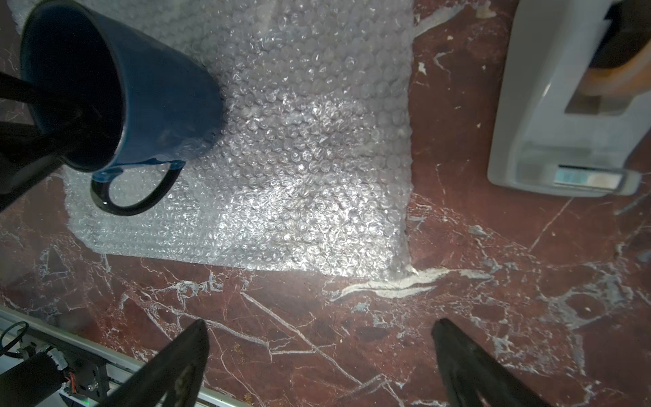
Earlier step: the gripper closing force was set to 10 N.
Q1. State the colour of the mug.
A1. The mug is dark blue.

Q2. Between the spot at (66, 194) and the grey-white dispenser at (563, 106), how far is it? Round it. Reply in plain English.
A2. Straight-line distance, the grey-white dispenser at (563, 106) to the spot at (66, 194): 48 cm.

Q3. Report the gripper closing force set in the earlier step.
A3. 10 N

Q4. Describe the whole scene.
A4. A dark blue mug lies on a sheet of bubble wrap, with a dark gripper-like object reaching into its opening. The sheet rests on a reddish-brown, marble-patterned surface with pale veins, and a grey-white tape dispenser sits to the right. Two dark gripper fingers show at the bottom edge, and some metal and wiring are visible in the lower left corner.

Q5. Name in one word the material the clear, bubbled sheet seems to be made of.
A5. Plastic

